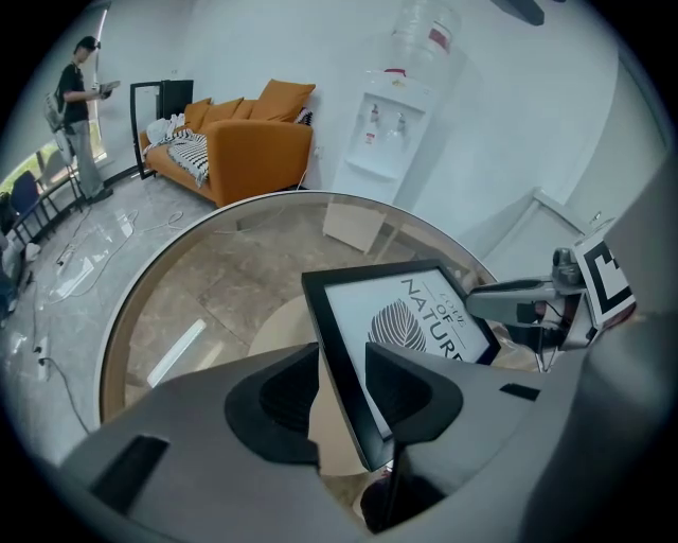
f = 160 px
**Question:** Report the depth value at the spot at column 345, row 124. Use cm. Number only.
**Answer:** 78.2

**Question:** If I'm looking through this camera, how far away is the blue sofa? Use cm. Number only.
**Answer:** not in this picture

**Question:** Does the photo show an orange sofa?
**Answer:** yes

